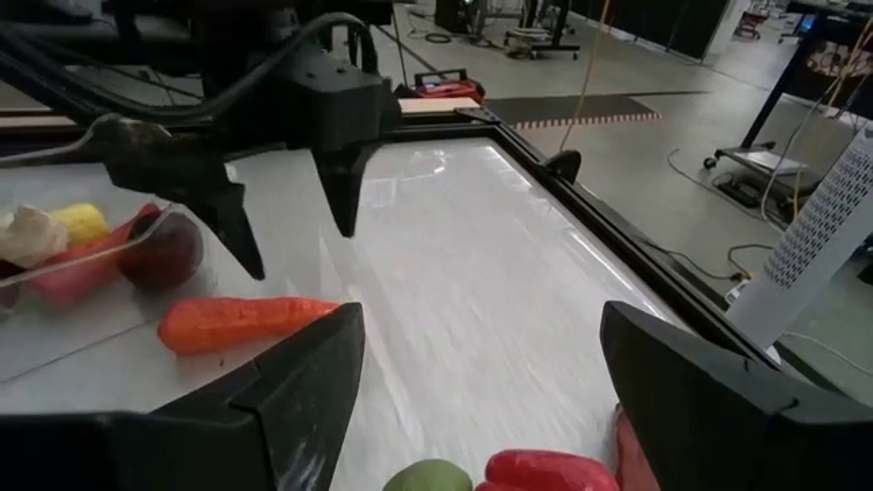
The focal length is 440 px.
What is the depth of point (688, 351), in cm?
7.7
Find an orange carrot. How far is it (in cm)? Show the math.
Position in the image: (240, 323)
Edges: (245, 298), (251, 342)
Size in pixels = sqrt((251 - 245)^2 + (342 - 298)^2) = 44 px
Physical size: about 3.5 cm
Distance = focal length * physical size / size in pixels = 440 * 3.5 / 44 = 35.0 cm
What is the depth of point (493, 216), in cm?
53.6
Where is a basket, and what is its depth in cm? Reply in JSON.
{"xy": [56, 340], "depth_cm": 32.3}
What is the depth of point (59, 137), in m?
0.522
